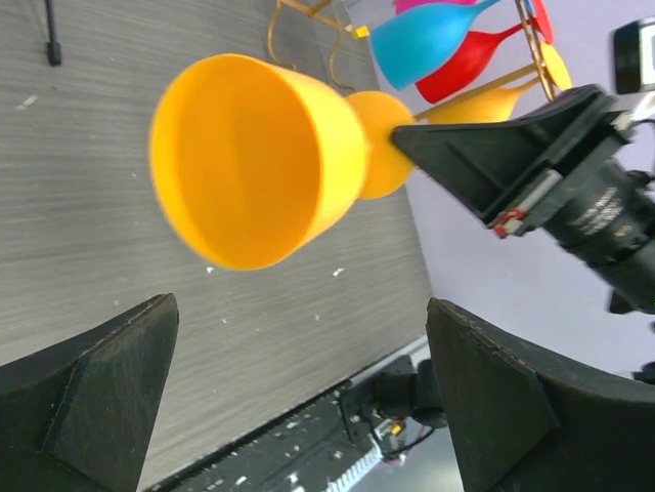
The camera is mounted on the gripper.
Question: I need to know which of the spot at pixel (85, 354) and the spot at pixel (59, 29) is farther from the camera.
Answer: The spot at pixel (59, 29).

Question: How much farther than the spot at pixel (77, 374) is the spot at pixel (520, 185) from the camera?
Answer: Approx. 19.6cm.

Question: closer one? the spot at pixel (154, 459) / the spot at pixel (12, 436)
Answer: The spot at pixel (12, 436).

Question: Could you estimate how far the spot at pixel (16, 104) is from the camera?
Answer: Approx. 38.7cm.

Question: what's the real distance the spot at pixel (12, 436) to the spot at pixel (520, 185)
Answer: Approx. 27.8cm.

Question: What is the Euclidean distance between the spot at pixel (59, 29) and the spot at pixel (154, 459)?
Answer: Approx. 43.6cm.

